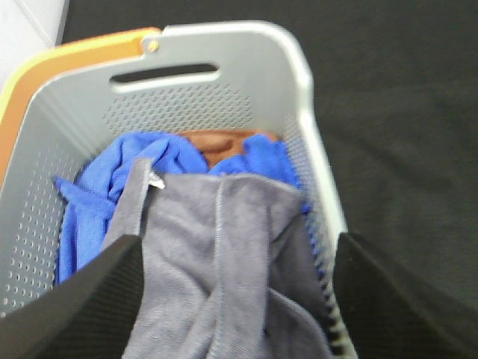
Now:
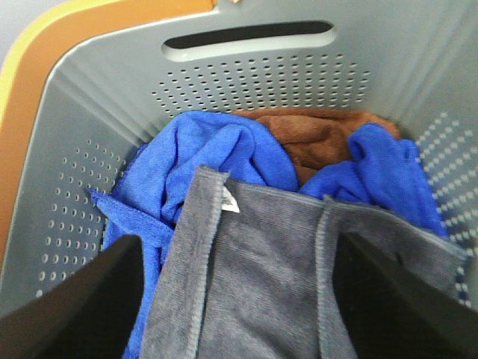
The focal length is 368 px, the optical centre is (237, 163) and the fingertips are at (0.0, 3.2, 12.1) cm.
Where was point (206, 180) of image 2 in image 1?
[139, 164]
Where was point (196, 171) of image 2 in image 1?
[133, 162]
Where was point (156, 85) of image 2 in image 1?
[105, 111]
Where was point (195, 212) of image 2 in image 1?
[132, 190]
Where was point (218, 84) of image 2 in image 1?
[150, 111]
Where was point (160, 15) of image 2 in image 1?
[107, 59]
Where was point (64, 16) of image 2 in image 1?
[45, 60]
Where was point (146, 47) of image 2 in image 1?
[97, 81]
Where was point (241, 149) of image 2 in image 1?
[168, 154]
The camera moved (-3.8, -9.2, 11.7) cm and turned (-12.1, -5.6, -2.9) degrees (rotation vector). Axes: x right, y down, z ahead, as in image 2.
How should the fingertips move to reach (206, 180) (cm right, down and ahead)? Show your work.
Match in image 1: (139, 164)
Lens distortion: small
Without the rotation = (139, 164) rotated by (12.1, 5.6, 2.9) degrees = (177, 82)
Parallax in y = 82 - 180 = -98 px
Pixels from centre = 82 - 163 = -81 px
Depth = (focal length * move down - pixels from centre * move ahead) / parallax = (368 * (-9.2) - (-81) * 11.7) / (-98) = (-3385.6 - (-947.7)) / (-98) = -2437.9 / (-98) = 24.9 cm
Right of the camera = (x - centre x) * depth / focal length = (206 - 237) * 24.9 / 368 = -2.1 cm
Down from the camera = (y - centre y) * depth / focal length = (180 - 163) * 24.9 / 368 = 1.2 cm
Offset = (right, down, depth) - fingertips = (-2.1, 1.2, 24.9) - (0.0, 3.2, 12.1) = (-2.1, -2.0, 12.8) cm
Between the fingers? no
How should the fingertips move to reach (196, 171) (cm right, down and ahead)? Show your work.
Match in image 1: (133, 162)
Lens distortion: small
Without the rotation = (133, 162) rotated by (12.1, 5.6, 2.9) degrees = (171, 80)
Parallax in y = 80 - 171 = -91 px
Pixels from centre = 80 - 163 = -83 px
Depth = (focal length * move down - pixels from centre * move ahead) / parallax = (368 * (-9.2) - (-83) * 11.7) / (-91) = (-3385.6 - (-971.1)) / (-91) = -2414.5 / (-91) = 26.5 cm
Right of the camera = (x - centre x) * depth / focal length = (196 - 237) * 26.5 / 368 = -3.0 cm
Down from the camera = (y - centre y) * depth / focal length = (171 - 163) * 26.5 / 368 = 0.6 cm
Offset = (right, down, depth) - fingertips = (-3.0, 0.6, 26.5) - (0.0, 3.2, 12.1) = (-3.0, -2.6, 14.4) cm
Between the fingers? no
